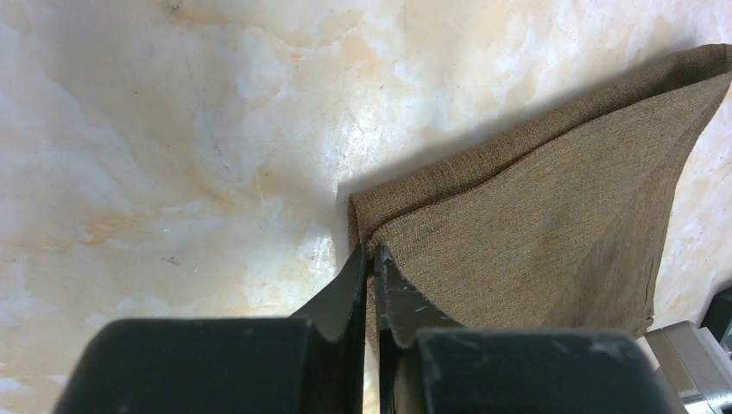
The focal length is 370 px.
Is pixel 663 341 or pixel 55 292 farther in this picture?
pixel 663 341

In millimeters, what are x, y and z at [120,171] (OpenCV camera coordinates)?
(-80, -11, 117)

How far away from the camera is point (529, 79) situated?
173 millimetres

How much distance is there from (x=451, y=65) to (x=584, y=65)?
8.1 cm

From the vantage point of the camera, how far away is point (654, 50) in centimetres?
20.2

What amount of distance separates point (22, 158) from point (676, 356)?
0.918 ft

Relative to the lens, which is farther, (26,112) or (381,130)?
(381,130)

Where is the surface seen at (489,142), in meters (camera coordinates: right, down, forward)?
(0.054, -0.030, 0.173)

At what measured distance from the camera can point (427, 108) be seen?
0.512ft

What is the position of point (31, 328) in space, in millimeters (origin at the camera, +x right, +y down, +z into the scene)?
(-114, 40, 123)

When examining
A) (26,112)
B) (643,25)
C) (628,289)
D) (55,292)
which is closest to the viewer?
(26,112)

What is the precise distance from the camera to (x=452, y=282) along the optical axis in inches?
7.51

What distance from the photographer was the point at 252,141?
13.1 cm

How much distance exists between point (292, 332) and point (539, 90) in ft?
0.600

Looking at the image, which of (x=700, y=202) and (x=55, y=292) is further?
(x=700, y=202)

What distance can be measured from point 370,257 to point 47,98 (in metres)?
0.108

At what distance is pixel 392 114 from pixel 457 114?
0.032 meters

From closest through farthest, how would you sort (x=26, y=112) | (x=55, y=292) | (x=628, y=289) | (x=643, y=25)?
(x=26, y=112) < (x=55, y=292) < (x=643, y=25) < (x=628, y=289)

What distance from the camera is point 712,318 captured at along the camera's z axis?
1.280 feet

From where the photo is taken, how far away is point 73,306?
0.414ft

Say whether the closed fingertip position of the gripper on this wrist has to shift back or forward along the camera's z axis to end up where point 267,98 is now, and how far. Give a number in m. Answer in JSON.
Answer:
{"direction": "back", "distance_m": 0.022}

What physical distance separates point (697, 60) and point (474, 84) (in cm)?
14.9

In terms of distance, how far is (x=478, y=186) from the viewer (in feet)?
0.561

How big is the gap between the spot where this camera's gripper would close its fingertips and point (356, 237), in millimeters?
16

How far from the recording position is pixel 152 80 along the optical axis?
11.2 cm

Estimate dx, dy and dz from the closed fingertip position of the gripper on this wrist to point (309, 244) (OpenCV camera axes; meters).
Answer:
(-0.026, -0.004, 0.007)

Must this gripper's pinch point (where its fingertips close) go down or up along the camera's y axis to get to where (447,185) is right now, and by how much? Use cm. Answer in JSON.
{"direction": "up", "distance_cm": 2.9}
